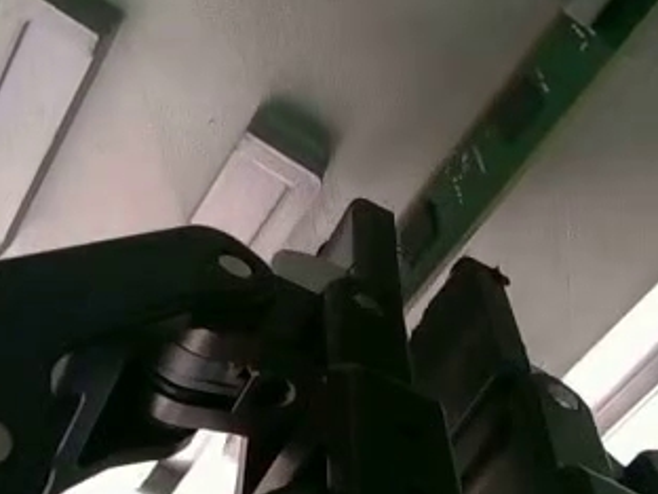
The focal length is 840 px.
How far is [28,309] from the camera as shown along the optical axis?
0.089 meters

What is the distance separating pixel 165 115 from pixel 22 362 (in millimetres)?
95

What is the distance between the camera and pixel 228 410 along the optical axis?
111mm

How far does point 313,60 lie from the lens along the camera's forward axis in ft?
0.531

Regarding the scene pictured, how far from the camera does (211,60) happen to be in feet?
0.537

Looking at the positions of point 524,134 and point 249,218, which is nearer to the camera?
point 524,134

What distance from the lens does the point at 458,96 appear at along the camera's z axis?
0.535 ft

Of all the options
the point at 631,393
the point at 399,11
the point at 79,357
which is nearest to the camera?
the point at 79,357

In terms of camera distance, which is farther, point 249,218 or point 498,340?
point 249,218

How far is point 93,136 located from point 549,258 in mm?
97

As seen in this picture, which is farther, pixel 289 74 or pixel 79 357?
pixel 289 74

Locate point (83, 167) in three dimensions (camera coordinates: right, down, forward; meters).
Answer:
(-0.050, -0.016, 0.176)

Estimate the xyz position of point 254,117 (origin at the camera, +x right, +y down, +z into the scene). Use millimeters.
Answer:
(-15, -25, 167)

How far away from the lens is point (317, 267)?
131mm

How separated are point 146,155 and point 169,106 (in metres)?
0.012

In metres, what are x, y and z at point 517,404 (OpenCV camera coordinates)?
(0.027, 0.023, 0.120)

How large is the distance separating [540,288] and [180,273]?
9.7 centimetres

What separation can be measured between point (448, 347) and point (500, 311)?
0.011 metres

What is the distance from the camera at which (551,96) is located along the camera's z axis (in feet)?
0.463

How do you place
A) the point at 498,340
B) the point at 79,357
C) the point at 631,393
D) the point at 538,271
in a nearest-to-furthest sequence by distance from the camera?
the point at 79,357 < the point at 498,340 < the point at 538,271 < the point at 631,393

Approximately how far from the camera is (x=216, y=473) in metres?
0.222

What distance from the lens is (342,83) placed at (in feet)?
0.536

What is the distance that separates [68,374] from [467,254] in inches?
4.20
